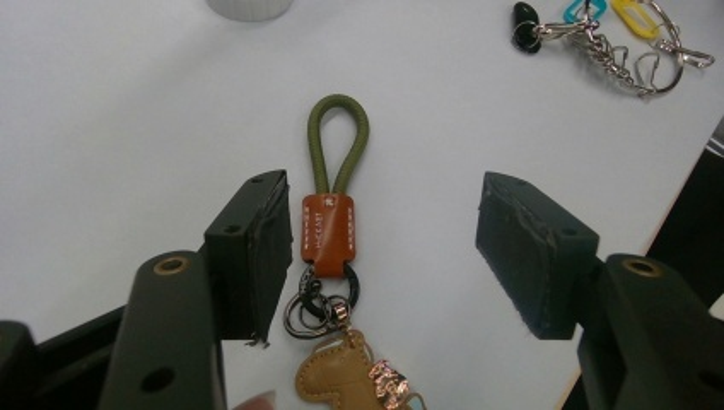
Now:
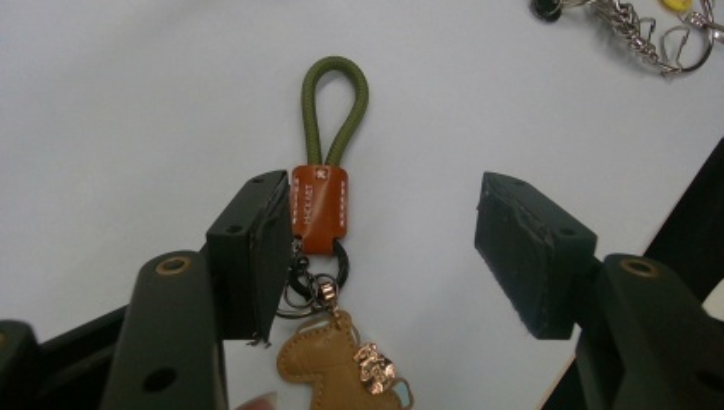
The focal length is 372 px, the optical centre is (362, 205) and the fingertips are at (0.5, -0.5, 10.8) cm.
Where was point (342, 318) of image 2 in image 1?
[355, 337]
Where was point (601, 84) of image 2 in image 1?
[584, 107]
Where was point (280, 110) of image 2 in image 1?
[289, 145]
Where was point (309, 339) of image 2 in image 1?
[325, 358]
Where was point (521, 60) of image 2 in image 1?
[508, 89]
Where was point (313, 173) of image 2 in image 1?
[322, 201]
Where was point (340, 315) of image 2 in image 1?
[353, 333]
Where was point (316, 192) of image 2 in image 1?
[325, 219]
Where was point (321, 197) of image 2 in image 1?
[330, 223]
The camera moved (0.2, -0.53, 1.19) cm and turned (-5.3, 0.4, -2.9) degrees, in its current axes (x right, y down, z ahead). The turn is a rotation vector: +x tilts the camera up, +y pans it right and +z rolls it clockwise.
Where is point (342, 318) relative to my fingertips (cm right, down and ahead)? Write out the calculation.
Same point in image 1: (355, 337)
Lens distortion: small
With the camera's turn undone = (355, 337) rotated by (5.3, -0.4, 2.9) degrees = (347, 299)
Parallax in y = 299 - 318 = -19 px
Pixels from centre = 299 - 205 = 94 px
Depth = (focal length * move down - pixels from centre * move ahead) / parallax = (372 * (-0.53) - 94 * 1.19) / (-19) = (-197.16 - 111.86) / (-19) = -309.02 / (-19) = 16.3 cm
Right of the camera = (x - centre x) * depth / focal length = (342 - 362) * 16.3 / 372 = -0.9 cm
Down from the camera = (y - centre y) * depth / focal length = (318 - 205) * 16.3 / 372 = 5.0 cm
From the fingertips = (right, down, depth) - fingertips = (-0.9, 5.0, 16.3) - (0.5, -0.5, 10.8) = (-1.4, 5.5, 5.5) cm
Between the fingers? no
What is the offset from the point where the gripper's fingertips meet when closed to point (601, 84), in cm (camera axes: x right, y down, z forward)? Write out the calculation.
Same point in image 1: (584, 107)
Lens distortion: small
With the camera's turn undone = (584, 107) rotated by (5.3, -0.4, 2.9) degrees = (592, 81)
Parallax in x = 592 - 601 = -9 px, too small to triangulate
Depth ~ 22.6 cm
Right of the camera ~ 14.7 cm
Down from the camera ~ -7.4 cm
From the fingertips = (right, down, depth) - fingertips = (14.7, -7.4, 22.6) - (0.5, -0.5, 10.8) = (14.2, -6.9, 11.8) cm
Between the fingers? no
